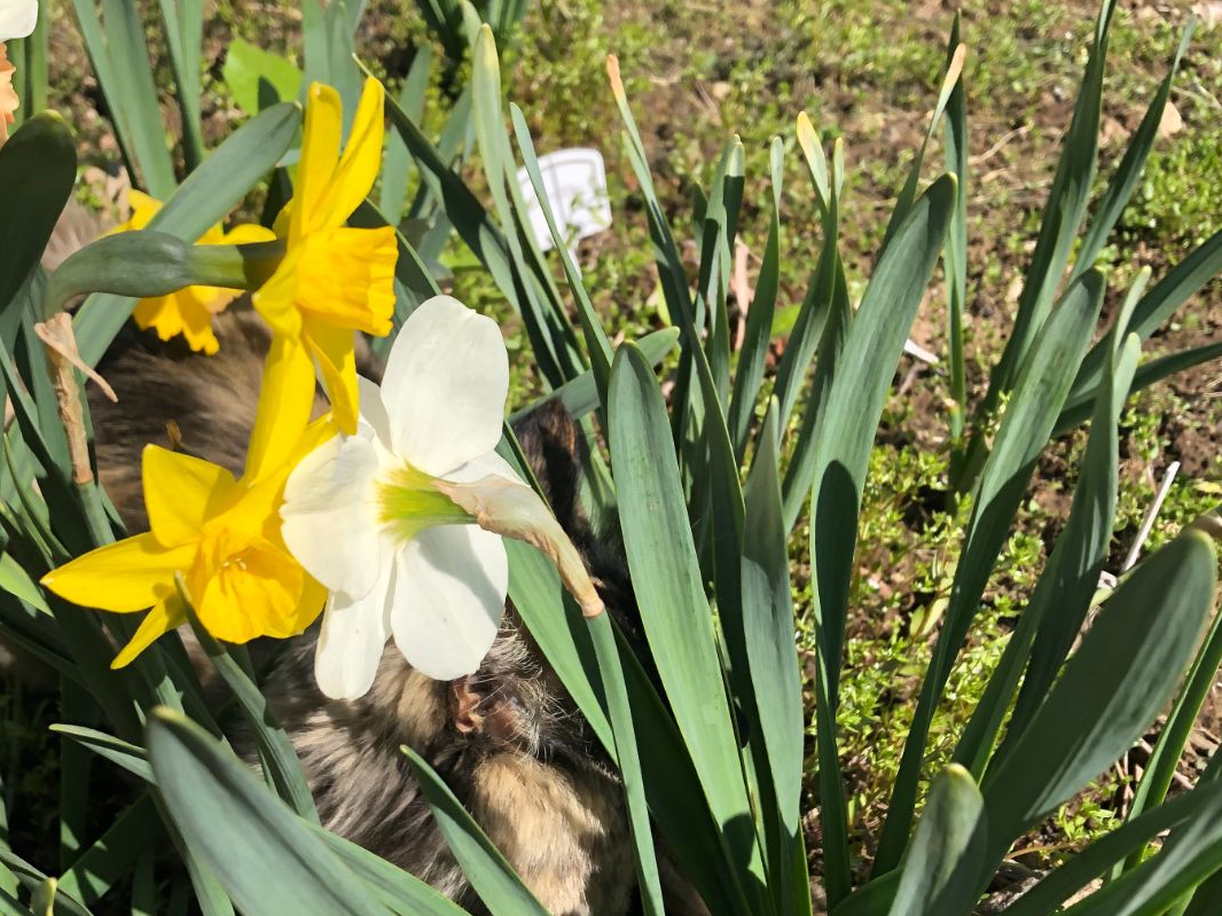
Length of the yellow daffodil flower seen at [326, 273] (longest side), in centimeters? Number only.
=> 7.5
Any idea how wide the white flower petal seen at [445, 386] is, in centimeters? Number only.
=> 2.4
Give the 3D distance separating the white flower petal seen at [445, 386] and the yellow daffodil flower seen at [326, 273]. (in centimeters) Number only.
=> 3.1
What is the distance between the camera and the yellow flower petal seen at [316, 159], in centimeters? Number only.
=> 34.6
